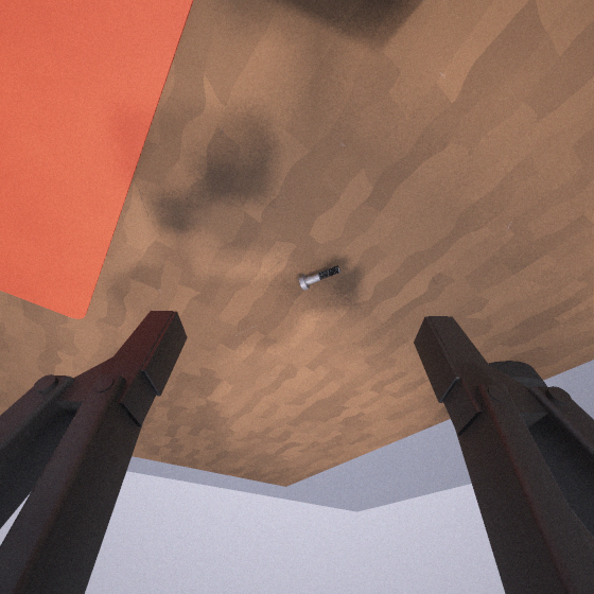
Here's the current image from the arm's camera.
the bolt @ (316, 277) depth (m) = 0.184
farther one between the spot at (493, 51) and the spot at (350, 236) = spot at (350, 236)
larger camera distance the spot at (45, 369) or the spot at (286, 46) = spot at (45, 369)
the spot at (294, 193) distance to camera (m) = 0.154
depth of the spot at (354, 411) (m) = 0.331
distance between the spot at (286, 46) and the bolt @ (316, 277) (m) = 0.120
